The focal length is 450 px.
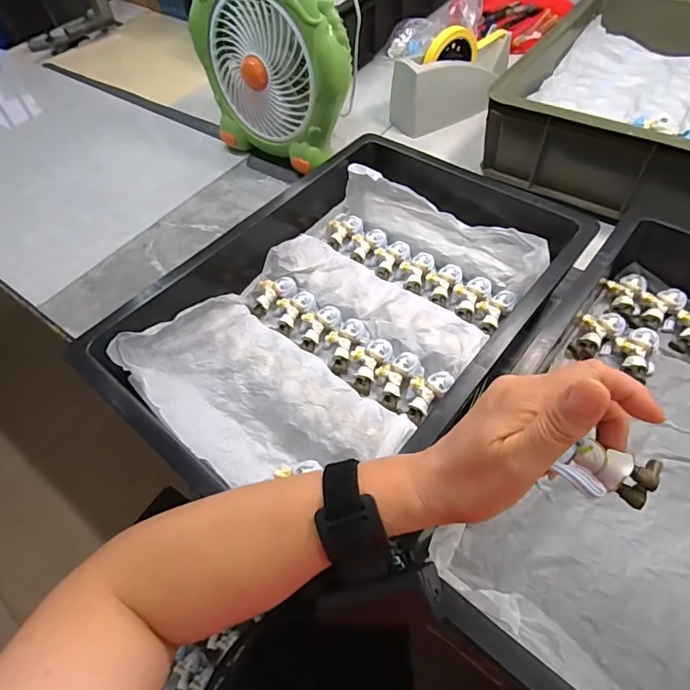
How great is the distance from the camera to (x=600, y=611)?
0.338 meters

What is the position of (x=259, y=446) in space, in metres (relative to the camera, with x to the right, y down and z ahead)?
(-0.080, 0.094, 0.418)

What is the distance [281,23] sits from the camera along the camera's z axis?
53.3cm

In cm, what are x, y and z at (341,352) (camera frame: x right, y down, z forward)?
(-0.3, 0.7, 45.0)

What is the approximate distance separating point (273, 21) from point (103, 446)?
138.1 centimetres

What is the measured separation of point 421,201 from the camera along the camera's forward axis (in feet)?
1.750

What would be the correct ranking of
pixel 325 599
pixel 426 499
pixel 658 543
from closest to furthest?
pixel 426 499
pixel 325 599
pixel 658 543

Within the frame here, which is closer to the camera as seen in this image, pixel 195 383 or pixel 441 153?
pixel 195 383

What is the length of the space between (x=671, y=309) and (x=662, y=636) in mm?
309

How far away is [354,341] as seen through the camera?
1.505 ft

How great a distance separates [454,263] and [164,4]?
1.025m

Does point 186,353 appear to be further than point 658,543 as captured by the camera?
Yes

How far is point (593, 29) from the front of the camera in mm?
718

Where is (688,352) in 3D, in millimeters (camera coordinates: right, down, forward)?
(347, 8, 454)

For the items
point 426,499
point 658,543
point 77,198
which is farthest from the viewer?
point 77,198

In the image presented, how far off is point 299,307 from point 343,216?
6.21 inches

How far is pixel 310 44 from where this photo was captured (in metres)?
0.518

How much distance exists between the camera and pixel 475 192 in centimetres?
55.6

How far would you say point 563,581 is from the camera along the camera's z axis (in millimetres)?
351

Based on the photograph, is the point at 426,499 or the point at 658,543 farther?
the point at 658,543

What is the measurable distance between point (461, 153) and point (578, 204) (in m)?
0.202

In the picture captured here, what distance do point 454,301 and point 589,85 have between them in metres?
0.425

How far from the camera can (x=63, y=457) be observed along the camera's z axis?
1.432m
